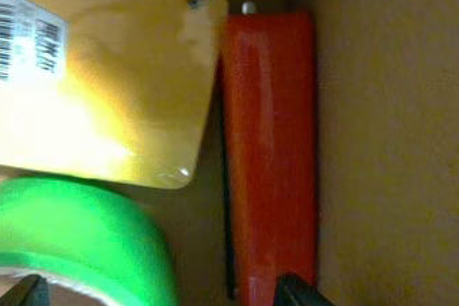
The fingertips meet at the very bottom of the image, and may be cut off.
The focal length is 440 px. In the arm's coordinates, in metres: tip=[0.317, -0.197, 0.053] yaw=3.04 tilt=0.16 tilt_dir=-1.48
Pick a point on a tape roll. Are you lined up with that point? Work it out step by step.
Tape roll: pixel (59, 229)
Spot straight below the gripper: (169, 186)
Gap right in the image: about -0.029 m
Gap up in the image: about 0.002 m
Image right, in the arm's axes = (cos(yaw), sin(yaw)) = (cos(3.04), sin(3.04)) = (-0.995, 0.101)
Image up, in the arm's axes = (-sin(yaw), cos(yaw)) = (-0.101, -0.995)
Move = gap right * image right + gap up * image up = -0.029 * (-0.995, 0.101) + 0.002 * (-0.101, -0.995) = (0.029, -0.005) m
New position = tip + move = (0.317, -0.197) + (0.029, -0.005) = (0.346, -0.202) m
Distance to move = sqrt(0.029^2 + (-0.005)^2) = 0.029 m
Lined up (within 0.02 m)? 0.029 >= 0.02, so no
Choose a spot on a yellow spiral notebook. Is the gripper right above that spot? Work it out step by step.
Yellow spiral notebook: pixel (79, 2)
Spot straight below the gripper: (169, 186)
Gap right in the image: about -0.025 m
Gap up in the image: about 0.061 m
Image right, in the arm's axes = (cos(yaw), sin(yaw)) = (cos(3.04), sin(3.04)) = (-0.995, 0.101)
Image up, in the arm's axes = (-sin(yaw), cos(yaw)) = (-0.101, -0.995)
Move = gap right * image right + gap up * image up = -0.025 * (-0.995, 0.101) + 0.061 * (-0.101, -0.995) = (0.019, -0.063) m
New position = tip + move = (0.317, -0.197) + (0.019, -0.063) = (0.336, -0.260) m
Distance to move = sqrt(0.019^2 + (-0.063)^2) = 0.066 m
Lined up (within 0.02 m)? 0.066 >= 0.02, so no
